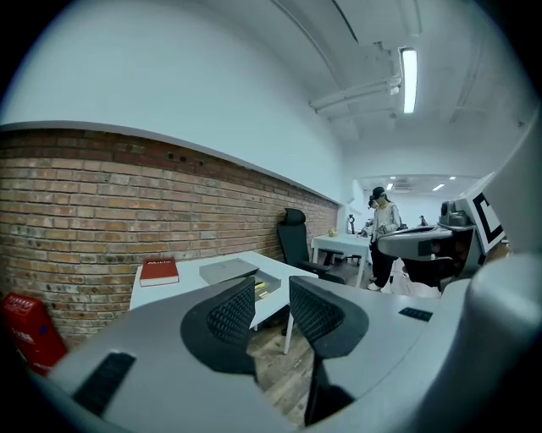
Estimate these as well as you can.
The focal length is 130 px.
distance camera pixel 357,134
It's about 91.0in away.
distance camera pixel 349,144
It's about 104.9in away.
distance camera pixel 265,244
It's about 44.4in away.
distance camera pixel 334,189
It's about 85.7in away.
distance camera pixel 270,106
It's about 36.0in away.
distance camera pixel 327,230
It's about 90.6in away.
